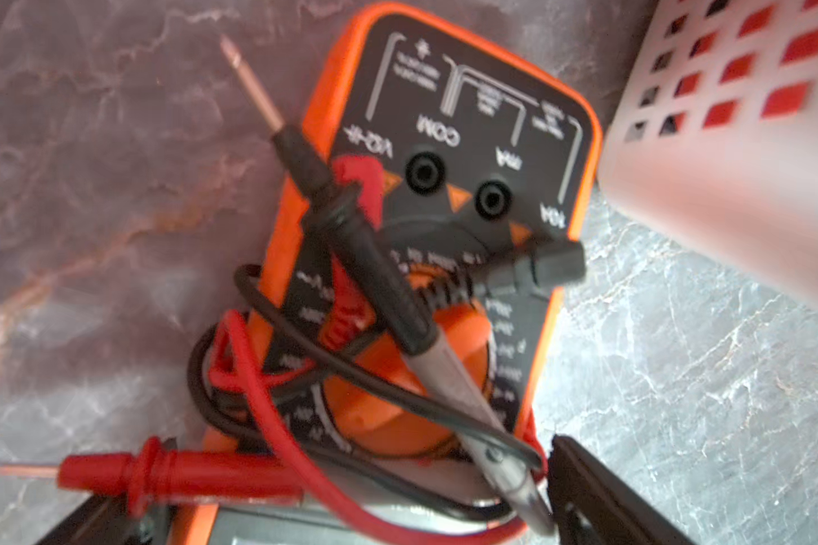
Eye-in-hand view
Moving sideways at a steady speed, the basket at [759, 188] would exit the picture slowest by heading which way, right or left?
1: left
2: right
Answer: 1
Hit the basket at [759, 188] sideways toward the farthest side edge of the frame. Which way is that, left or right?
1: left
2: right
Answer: 1
